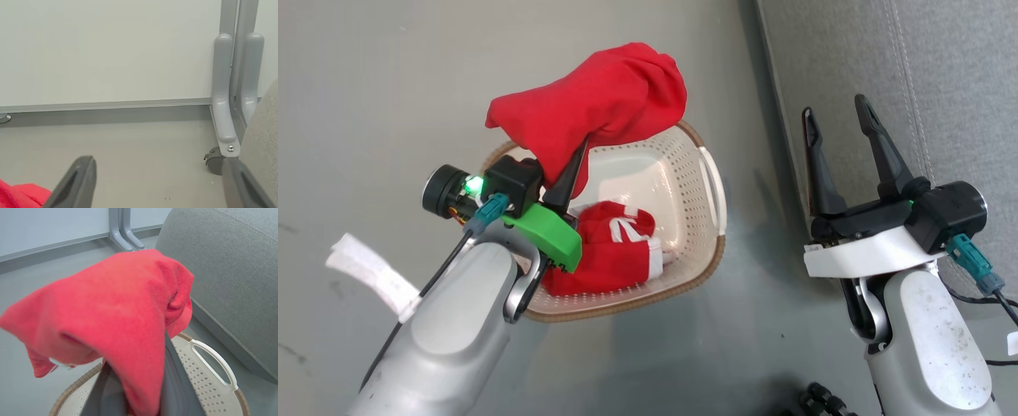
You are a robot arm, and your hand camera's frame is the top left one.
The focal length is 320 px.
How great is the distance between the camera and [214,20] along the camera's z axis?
68.4 centimetres

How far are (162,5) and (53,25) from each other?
0.233 metres

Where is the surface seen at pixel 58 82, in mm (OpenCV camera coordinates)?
(-191, -50, 774)

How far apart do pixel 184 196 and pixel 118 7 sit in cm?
40.7

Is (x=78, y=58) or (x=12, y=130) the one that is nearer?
(x=78, y=58)

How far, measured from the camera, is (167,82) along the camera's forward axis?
2.502 feet

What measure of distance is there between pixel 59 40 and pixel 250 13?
1.343 feet

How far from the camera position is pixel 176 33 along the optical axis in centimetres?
70.0

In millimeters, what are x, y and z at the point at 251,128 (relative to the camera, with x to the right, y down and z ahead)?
(143, 31, 398)

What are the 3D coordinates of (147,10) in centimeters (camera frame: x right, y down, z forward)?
(1.8, -19.0, 67.7)

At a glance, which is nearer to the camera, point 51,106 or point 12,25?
point 12,25

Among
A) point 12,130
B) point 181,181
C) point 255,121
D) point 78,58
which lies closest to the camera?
point 255,121

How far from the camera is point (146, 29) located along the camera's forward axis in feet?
2.289

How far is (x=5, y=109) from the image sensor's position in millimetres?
822

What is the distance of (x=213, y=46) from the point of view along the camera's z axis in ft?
2.319

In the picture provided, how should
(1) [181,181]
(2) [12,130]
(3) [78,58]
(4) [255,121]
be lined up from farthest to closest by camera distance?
(2) [12,130] → (3) [78,58] → (1) [181,181] → (4) [255,121]

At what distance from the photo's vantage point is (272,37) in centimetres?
69.0

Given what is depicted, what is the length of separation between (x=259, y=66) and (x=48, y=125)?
0.552m

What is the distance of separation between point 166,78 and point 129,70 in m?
0.088

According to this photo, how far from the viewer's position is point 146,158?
2.368 feet

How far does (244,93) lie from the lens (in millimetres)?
737

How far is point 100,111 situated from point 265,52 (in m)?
0.452

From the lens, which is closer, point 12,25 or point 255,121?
point 255,121
